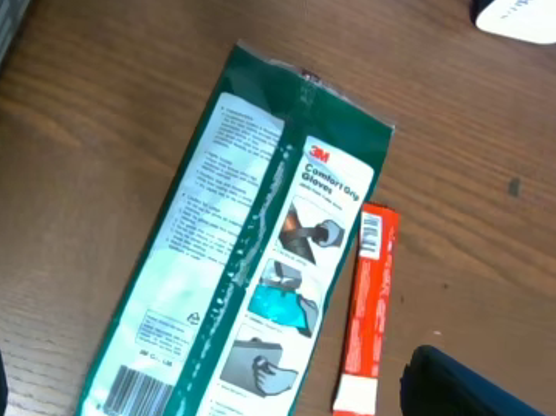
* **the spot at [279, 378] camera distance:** 34.1 cm.
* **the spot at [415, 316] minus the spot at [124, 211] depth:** 6.9 cm.
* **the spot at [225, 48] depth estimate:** 36.6 cm.
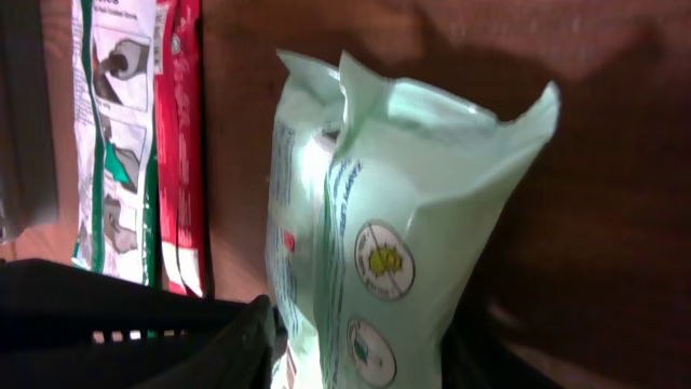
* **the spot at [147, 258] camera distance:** 21.1 cm.
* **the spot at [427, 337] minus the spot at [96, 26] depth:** -12.9 cm.
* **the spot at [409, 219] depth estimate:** 6.3 cm.
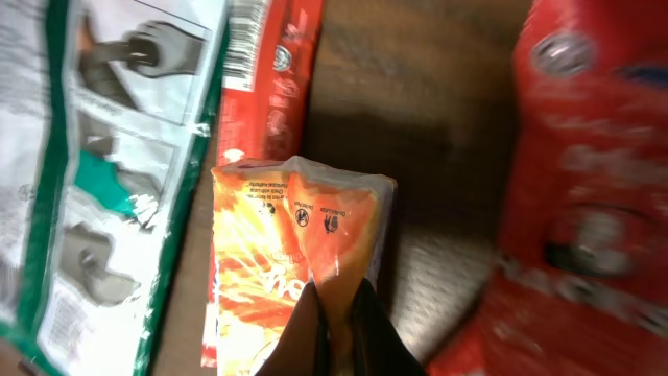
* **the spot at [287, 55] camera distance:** 11.2 cm.
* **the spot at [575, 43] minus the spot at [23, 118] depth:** -9.9 cm.
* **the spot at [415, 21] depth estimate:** 10.3 cm.
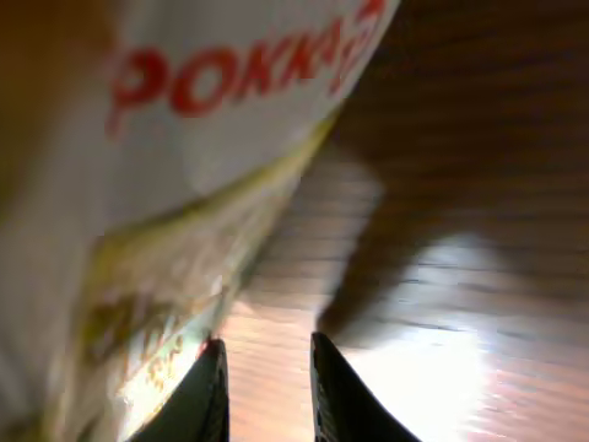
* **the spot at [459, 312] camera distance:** 7.8 cm.
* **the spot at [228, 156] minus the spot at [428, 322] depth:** -2.4 cm.
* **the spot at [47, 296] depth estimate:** 5.8 cm.
